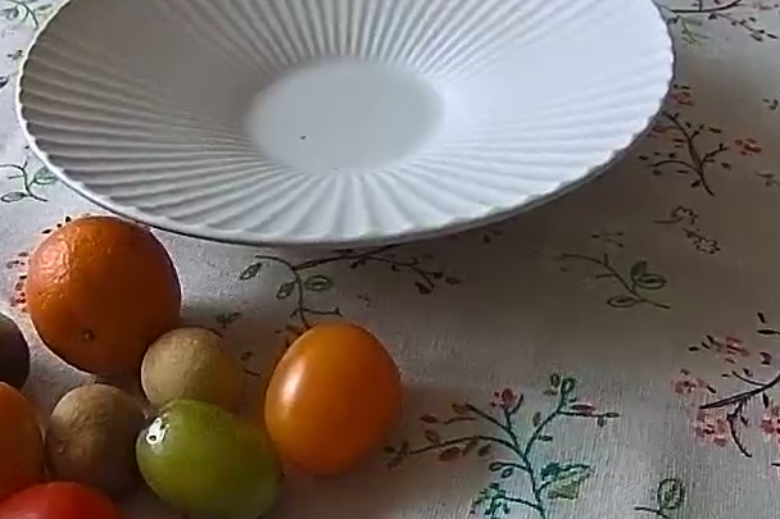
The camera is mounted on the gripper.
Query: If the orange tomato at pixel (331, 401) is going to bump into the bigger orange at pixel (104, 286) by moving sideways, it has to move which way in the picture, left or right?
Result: left
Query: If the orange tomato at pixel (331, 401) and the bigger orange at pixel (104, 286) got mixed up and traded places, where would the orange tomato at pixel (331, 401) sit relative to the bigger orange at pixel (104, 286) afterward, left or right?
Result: left
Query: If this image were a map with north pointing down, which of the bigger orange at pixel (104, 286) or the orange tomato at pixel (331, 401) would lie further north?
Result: the orange tomato
